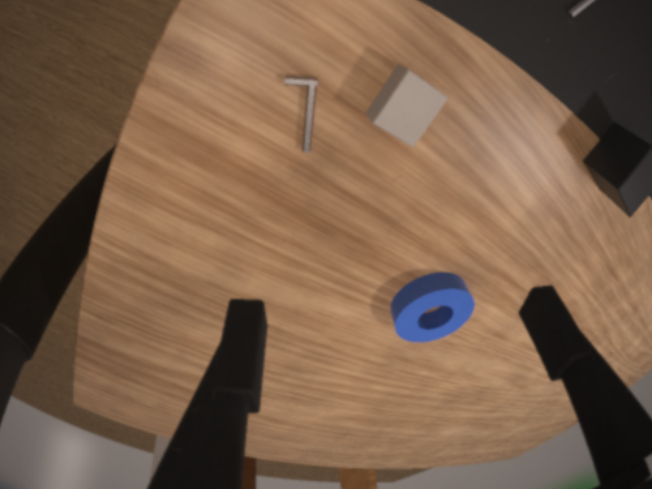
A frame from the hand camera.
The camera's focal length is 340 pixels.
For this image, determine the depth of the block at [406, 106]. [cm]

15.9

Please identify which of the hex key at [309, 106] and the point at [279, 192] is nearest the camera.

hex key at [309, 106]

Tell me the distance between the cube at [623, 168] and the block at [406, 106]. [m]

0.169

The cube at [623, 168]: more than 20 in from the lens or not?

no

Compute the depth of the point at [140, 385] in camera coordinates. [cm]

35.8

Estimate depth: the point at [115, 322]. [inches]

10.9

